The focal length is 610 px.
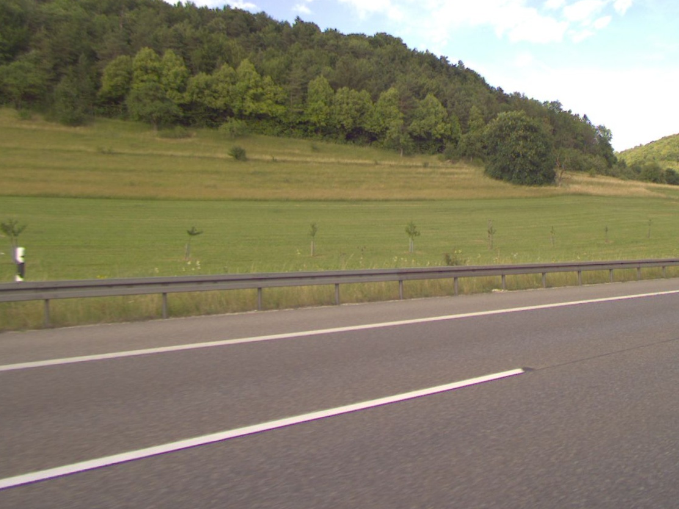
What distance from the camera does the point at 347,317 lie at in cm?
1120

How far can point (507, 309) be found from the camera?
1203 cm

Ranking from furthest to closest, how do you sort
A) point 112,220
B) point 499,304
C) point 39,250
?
point 112,220 → point 39,250 → point 499,304

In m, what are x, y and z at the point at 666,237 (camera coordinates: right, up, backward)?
(41.49, 2.04, -72.85)

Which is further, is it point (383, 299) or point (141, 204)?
point (141, 204)

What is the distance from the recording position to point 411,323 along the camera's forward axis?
1026cm

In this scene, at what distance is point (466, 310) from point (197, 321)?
5.12 m

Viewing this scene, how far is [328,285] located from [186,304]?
4.07 m

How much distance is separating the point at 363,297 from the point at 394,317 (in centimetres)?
396

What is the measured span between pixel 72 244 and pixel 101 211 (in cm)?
2305

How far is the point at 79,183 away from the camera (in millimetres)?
82864

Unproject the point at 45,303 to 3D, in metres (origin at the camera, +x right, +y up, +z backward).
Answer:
(-5.69, -0.90, -12.62)

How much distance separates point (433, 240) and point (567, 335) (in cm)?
5301

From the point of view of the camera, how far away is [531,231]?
74.8 metres

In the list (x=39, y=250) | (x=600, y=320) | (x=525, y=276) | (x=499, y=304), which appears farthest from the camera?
(x=39, y=250)

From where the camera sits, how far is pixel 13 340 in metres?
9.15

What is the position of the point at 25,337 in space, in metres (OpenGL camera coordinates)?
(-4.48, -1.15, -9.37)

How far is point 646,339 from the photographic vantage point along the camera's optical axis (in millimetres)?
8518

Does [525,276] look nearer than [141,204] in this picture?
Yes

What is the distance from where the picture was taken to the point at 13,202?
220 feet

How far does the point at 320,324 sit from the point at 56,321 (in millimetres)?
5180

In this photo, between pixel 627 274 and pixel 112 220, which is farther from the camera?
pixel 112 220

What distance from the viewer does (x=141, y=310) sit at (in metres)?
12.5
